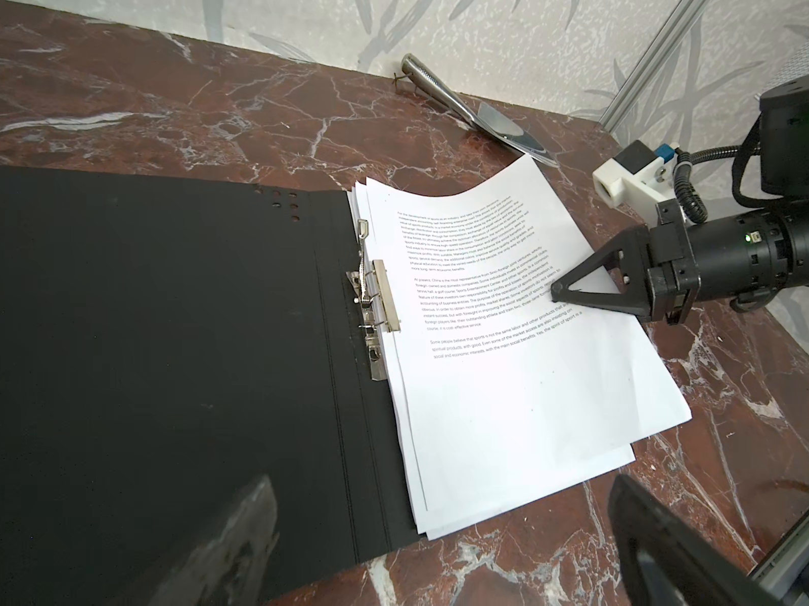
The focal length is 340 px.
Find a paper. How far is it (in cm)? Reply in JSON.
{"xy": [538, 382], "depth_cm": 30.5}
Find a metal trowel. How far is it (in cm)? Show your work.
Pixel: (487, 118)
Endpoints: (401, 64), (558, 165)
Size in the image = sqrt((558 - 401)**2 + (165 - 64)**2) = 187 px
Physical size ~ 29.5 cm
Depth = focal length * physical size / size in the image = 340 * 29.5 / 187 = 53.6 cm
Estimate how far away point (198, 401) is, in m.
0.217
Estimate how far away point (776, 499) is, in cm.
34.7
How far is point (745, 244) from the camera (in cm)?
23.3
